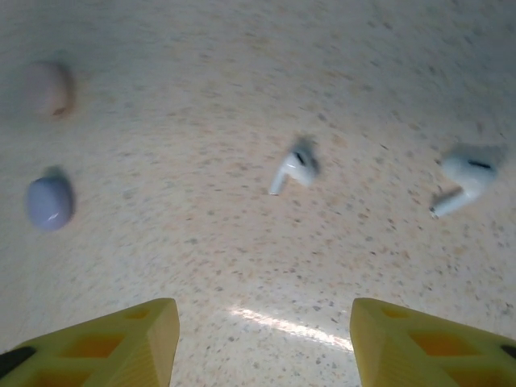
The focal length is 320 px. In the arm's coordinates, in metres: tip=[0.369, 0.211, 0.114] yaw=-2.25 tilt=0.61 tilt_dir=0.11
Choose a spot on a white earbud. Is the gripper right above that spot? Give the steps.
White earbud: at (473, 175)
Spot straight below the gripper: (339, 248)
Error right in the picture ≈ 0.063 m
Error up in the picture ≈ 0.040 m
Picture right, in the arm's axes = (cos(yaw), sin(yaw)) = (cos(-2.25), sin(-2.25)) = (-0.628, -0.778)
Picture up, in the arm's axes = (-sin(yaw), cos(yaw)) = (0.778, -0.628)
Move = error right × picture right + error up × picture up = 0.063 × (-0.628, -0.778) + 0.040 × (0.778, -0.628) = (-0.008, -0.074) m
Target = tip + move = (0.369, 0.211) + (-0.008, -0.074) = (0.361, 0.137) m
Length of the move = √((-0.008)² + (-0.074)²) = 0.074 m
Lined up (within 0.02 m)? 0.074 ≥ 0.02, so no
